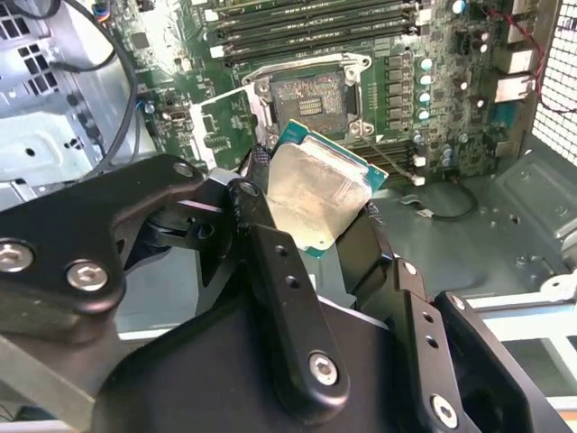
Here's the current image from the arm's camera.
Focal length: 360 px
The real-world distance between the spot at pixel 164,299 and the spot at pixel 85,41 is approximately 21.4 cm.
Of the spot at pixel 86,412 and the spot at pixel 547,182, the camera is farther from the spot at pixel 547,182.
Comparing how far the spot at pixel 436,345 and the spot at pixel 164,299 are from the camera, the nearer is the spot at pixel 436,345.
Between the spot at pixel 85,41 and the spot at pixel 316,314, the one that comes first in depth is the spot at pixel 316,314.
The camera sees the spot at pixel 122,67 at a depth of 29.5 cm.
